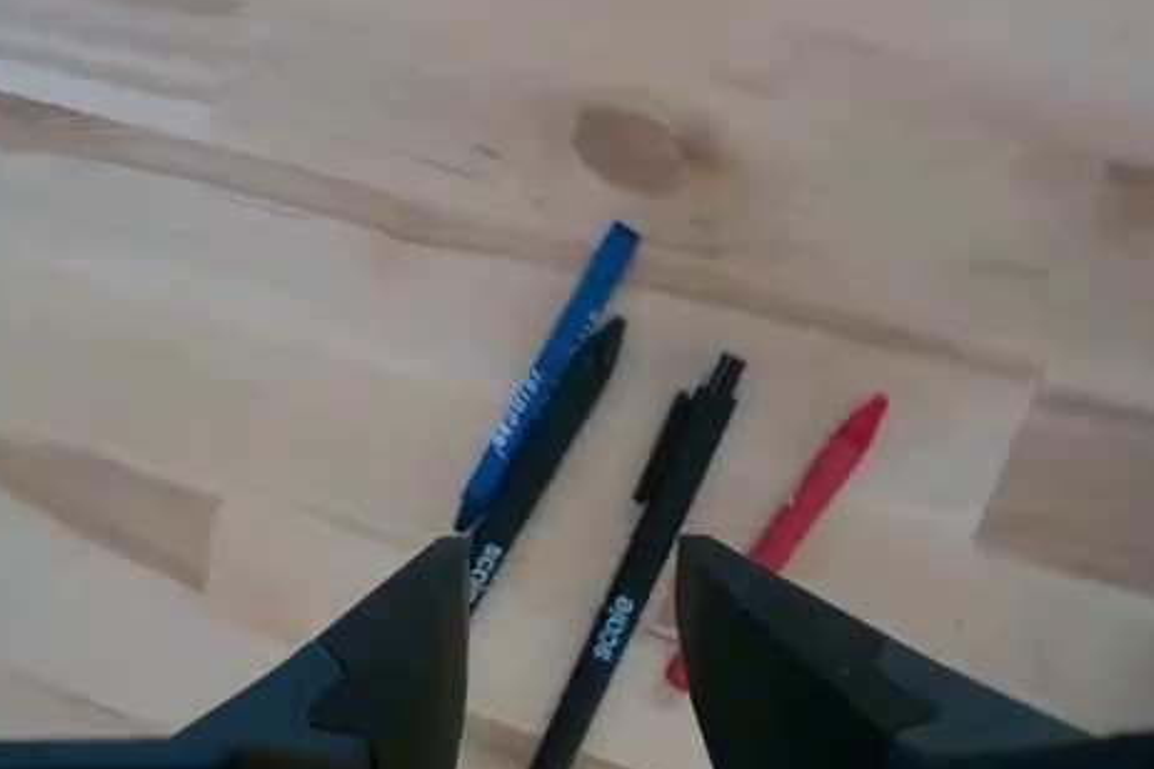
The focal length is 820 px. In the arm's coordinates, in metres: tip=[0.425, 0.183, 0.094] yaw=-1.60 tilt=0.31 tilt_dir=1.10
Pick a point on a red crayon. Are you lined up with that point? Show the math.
Red crayon: pixel (848, 445)
Where the gripper would land: (655, 422)
Error right in the picture ≈ 0.044 m
Error up in the picture ≈ -0.004 m
Picture right, in the arm's axes = (cos(yaw), sin(yaw)) = (cos(-1.60), sin(-1.60)) = (-0.029, -1.000)
Picture up, in the arm's axes = (-sin(yaw), cos(yaw)) = (1.000, -0.029)
Move = error right × picture right + error up × picture up = 0.044 × (-0.029, -1.000) + (-0.004) × (1.000, -0.029) = (-0.005, -0.044) m
Goal = tip + move = (0.425, 0.183) + (-0.005, -0.044) = (0.420, 0.139) m
Distance to move = √((-0.005)² + (-0.044)²) = 0.044 m
Lined up (within 0.02 m)? 0.044 ≥ 0.02, so no
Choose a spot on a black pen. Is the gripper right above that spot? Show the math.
Black pen: pixel (698, 415)
Where the gripper would land: (655, 422)
Error right in the picture ≈ 0.010 m
Error up in the picture ≈ 0.002 m
Picture right, in the arm's axes = (cos(yaw), sin(yaw)) = (cos(-1.60), sin(-1.60)) = (-0.029, -1.000)
Picture up, in the arm's axes = (-sin(yaw), cos(yaw)) = (1.000, -0.029)
Move = error right × picture right + error up × picture up = 0.010 × (-0.029, -1.000) + 0.002 × (1.000, -0.029) = (0.002, -0.010) m
Goal = tip + move = (0.425, 0.183) + (0.002, -0.010) = (0.427, 0.173) m
Distance to move = √(0.002² + (-0.010)²) = 0.010 m
Lined up (within 0.02 m)? 0.010 < 0.02, so yes
